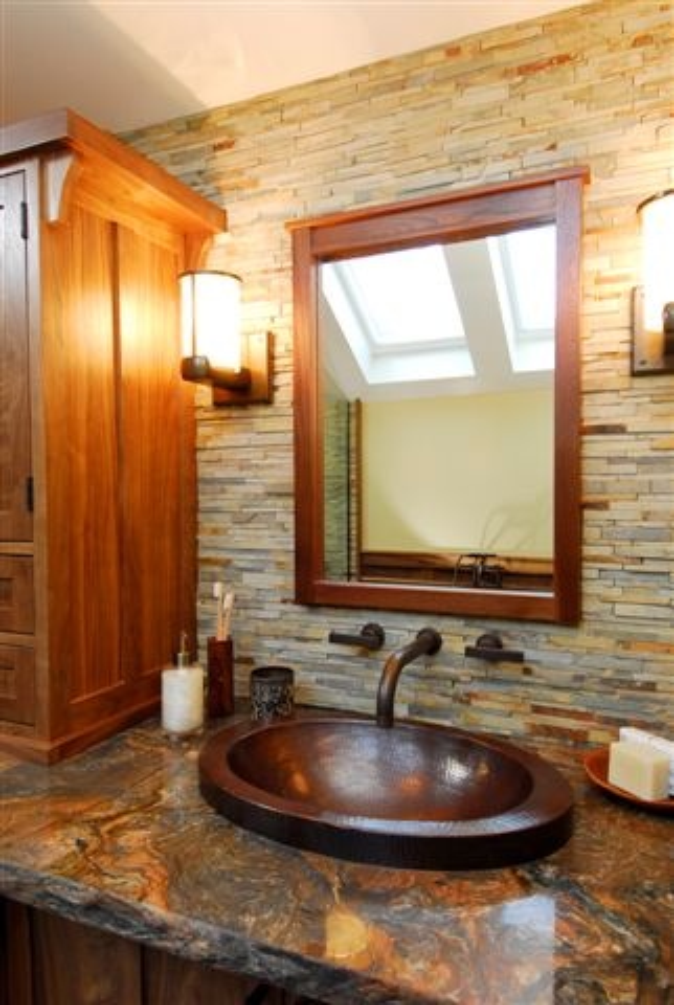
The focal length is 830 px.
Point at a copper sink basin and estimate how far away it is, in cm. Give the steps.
Position in the image: (388, 790)
Edge pixels: (199, 769), (572, 811)
Apparent size = sqrt((572 - 199)^2 + (811 - 769)^2) = 375 px
Actual size: about 57.4 cm
Distance from the camera = focal length * actual size / apparent size = 830 * 57.4 / 375 = 127.0 cm
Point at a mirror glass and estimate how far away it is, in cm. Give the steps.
Position in the image: (440, 405)
Edge pixels: (428, 610), (453, 199)
Apparent size = sqrt((453 - 428)^2 + (610 - 199)^2) = 412 px
Actual size: about 74.1 cm
Distance from the camera = focal length * actual size / apparent size = 830 * 74.1 / 412 = 149.3 cm
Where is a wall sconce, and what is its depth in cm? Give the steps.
Position in the image: (222, 340)
Edge pixels: (193, 273), (248, 403)
Apparent size = sqrt((248 - 193)^2 + (403 - 273)^2) = 141 px
Actual size: about 25.7 cm
Distance from the camera = focal length * actual size / apparent size = 830 * 25.7 / 141 = 151.3 cm
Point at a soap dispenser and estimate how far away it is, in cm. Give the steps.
Position in the image: (183, 696)
Edge pixels: (181, 738), (185, 633)
Apparent size = sqrt((185 - 181)^2 + (738 - 633)^2) = 105 px
Actual size: about 18.0 cm
Distance from the camera = focal length * actual size / apparent size = 830 * 18.0 / 105 = 142.3 cm
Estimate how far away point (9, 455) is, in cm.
134.5
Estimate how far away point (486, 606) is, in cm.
140.1
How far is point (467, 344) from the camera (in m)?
1.491
